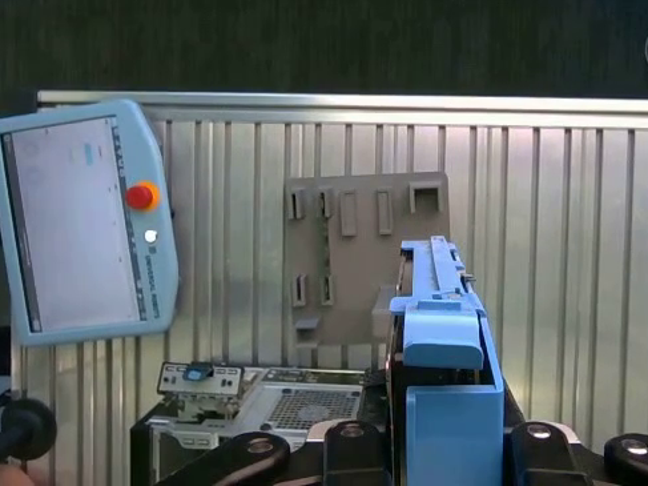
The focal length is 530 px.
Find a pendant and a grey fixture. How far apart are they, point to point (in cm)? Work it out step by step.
Pendant: pixel (75, 219), depth ≈ 66.2 cm
Grey fixture: pixel (362, 246), depth ≈ 66.9 cm
Difference across the image ≈ 36.6 cm
Depth difference = 66.9 − 66.2 = 0.7 cm
Total distance = √(difference across the image² + depth difference²) = √(36.6² + 0.7²) = 36.6 cm
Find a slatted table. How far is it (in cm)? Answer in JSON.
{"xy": [614, 246], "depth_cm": 67.2}
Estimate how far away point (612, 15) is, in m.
1.486
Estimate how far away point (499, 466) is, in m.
0.109
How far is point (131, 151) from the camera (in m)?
0.648
